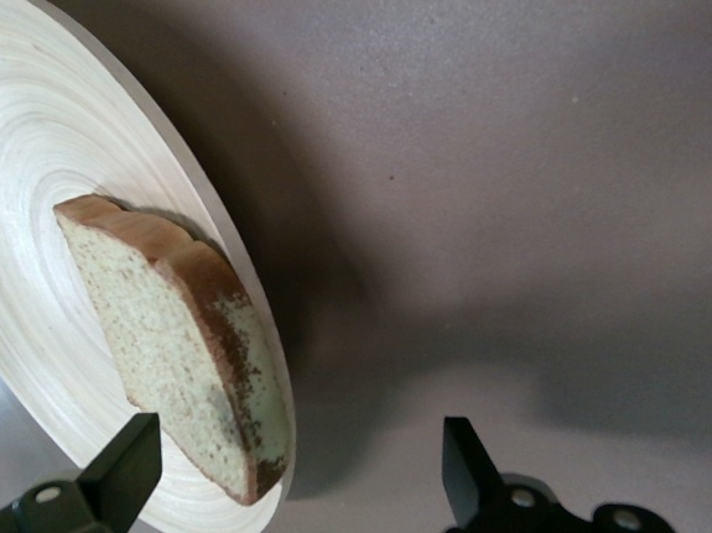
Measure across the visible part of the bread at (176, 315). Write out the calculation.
Physical span ≈ 11.6 cm
Endpoints: (135, 211), (250, 503)
Apparent span = sqrt((250 - 135)^2 + (503 - 211)^2) = 314 px
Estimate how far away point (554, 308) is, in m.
0.140
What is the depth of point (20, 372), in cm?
32.1
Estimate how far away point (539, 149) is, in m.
0.125
